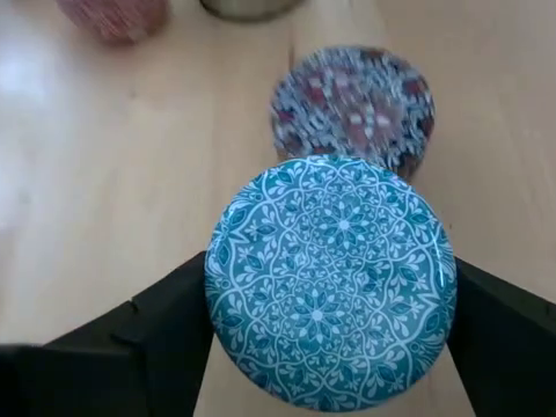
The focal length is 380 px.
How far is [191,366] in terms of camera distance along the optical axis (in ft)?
0.27

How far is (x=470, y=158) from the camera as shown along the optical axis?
166 millimetres

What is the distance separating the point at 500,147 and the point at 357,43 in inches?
3.63

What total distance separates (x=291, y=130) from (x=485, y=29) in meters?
0.14

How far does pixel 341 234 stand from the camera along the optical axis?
89 mm

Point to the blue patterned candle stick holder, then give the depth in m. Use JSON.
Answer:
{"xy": [330, 284], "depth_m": 0.085}

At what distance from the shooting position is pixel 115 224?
0.581ft

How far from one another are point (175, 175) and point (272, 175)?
10.0cm

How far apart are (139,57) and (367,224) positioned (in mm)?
189

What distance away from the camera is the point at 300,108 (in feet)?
0.46

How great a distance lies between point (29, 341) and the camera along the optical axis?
0.526 ft

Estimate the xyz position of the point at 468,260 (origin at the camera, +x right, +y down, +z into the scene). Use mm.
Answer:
(77, 21, 148)

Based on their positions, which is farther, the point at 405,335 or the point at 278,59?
the point at 278,59

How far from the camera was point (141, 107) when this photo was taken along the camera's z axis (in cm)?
20.4

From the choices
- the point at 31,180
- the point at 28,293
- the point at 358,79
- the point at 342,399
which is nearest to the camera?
the point at 342,399

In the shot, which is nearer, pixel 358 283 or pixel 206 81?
pixel 358 283

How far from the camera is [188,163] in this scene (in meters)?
0.18

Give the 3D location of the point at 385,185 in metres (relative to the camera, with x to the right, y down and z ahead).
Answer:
(0.027, -0.006, 0.093)
